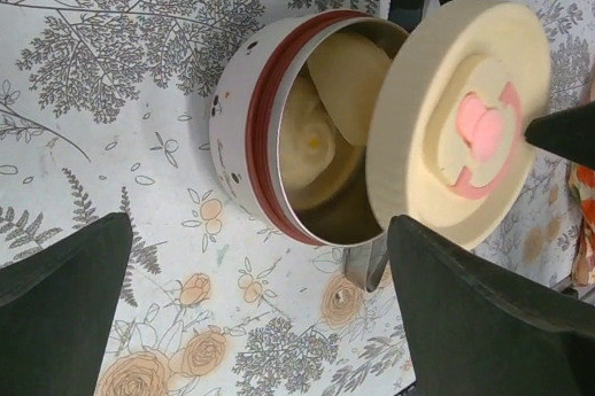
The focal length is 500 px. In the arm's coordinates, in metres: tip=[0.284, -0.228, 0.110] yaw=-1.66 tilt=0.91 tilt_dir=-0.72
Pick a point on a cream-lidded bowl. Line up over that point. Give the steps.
Cream-lidded bowl: pixel (445, 158)
Going straight down, the gripper lands at: (131, 168)
Offset right in the image ≈ 0.094 m
Offset up in the image ≈ 0.009 m
Image right, in the arm's axes = (cos(yaw), sin(yaw)) = (cos(-1.66), sin(-1.66)) = (-0.089, -0.996)
Image up, in the arm's axes = (-sin(yaw), cos(yaw)) = (0.996, -0.089)
Move = offset right · image right + offset up · image up = 0.094 · (-0.089, -0.996) + 0.009 · (0.996, -0.089) = (0.001, -0.094) m
Goal = tip + move = (0.284, -0.228) + (0.001, -0.094) = (0.285, -0.322) m
Length of the move = √(0.001² + (-0.094)²) = 0.094 m
Lined up before the move (within 0.02 m)? 0.094 ≥ 0.02, so no
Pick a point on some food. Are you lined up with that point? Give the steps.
Food: pixel (347, 62)
Going straight down, the gripper lands at: (131, 168)
Offset right in the image ≈ 0.089 m
Offset up in the image ≈ 0.048 m
Image right, in the arm's axes = (cos(yaw), sin(yaw)) = (cos(-1.66), sin(-1.66)) = (-0.089, -0.996)
Image up, in the arm's axes = (-sin(yaw), cos(yaw)) = (0.996, -0.089)
Move = offset right · image right + offset up · image up = 0.089 · (-0.089, -0.996) + 0.048 · (0.996, -0.089) = (0.040, -0.093) m
Goal = tip + move = (0.284, -0.228) + (0.040, -0.093) = (0.324, -0.321) m
Length of the move = √(0.040² + (-0.093)²) = 0.101 m
Lined up (within 0.02 m)? 0.101 ≥ 0.02, so no
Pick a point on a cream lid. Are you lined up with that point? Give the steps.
Cream lid: pixel (476, 47)
Going straight down, the gripper lands at: (131, 168)
Offset right in the image ≈ 0.108 m
Offset up in the image ≈ 0.054 m
Image right, in the arm's axes = (cos(yaw), sin(yaw)) = (cos(-1.66), sin(-1.66)) = (-0.089, -0.996)
Image up, in the arm's axes = (-sin(yaw), cos(yaw)) = (0.996, -0.089)
Move = offset right · image right + offset up · image up = 0.108 · (-0.089, -0.996) + 0.054 · (0.996, -0.089) = (0.044, -0.112) m
Goal = tip + move = (0.284, -0.228) + (0.044, -0.112) = (0.328, -0.340) m
Length of the move = √(0.044² + (-0.112)²) = 0.120 m
Lined up (within 0.02 m)? 0.120 ≥ 0.02, so no
